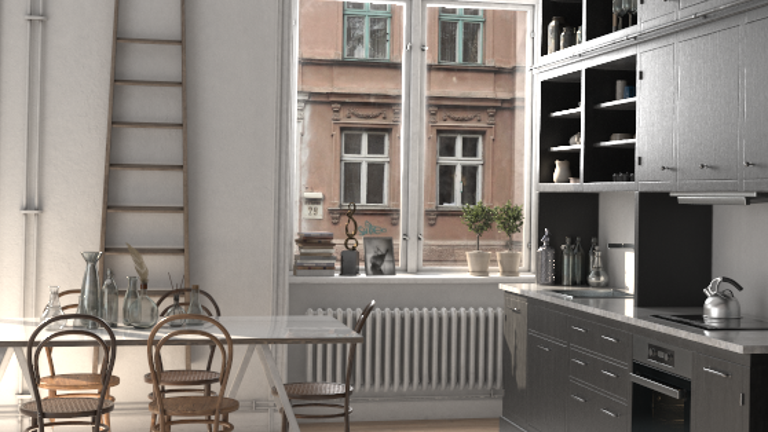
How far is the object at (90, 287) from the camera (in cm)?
644.7
